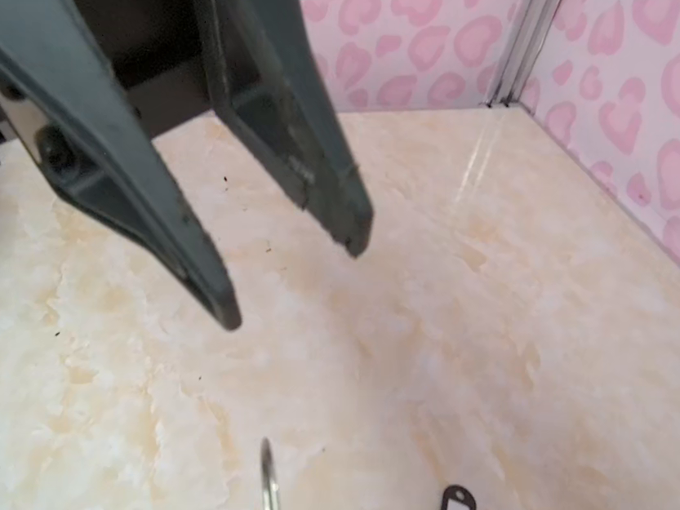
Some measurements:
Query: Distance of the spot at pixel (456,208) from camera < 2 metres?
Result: yes
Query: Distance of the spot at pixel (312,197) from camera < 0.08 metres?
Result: no
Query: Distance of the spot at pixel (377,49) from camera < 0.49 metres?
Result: no
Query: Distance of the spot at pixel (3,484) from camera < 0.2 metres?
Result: no
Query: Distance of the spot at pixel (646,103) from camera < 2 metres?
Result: yes
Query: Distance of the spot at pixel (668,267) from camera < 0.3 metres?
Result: no
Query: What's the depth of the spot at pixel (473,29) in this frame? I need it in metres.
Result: approx. 0.806 metres
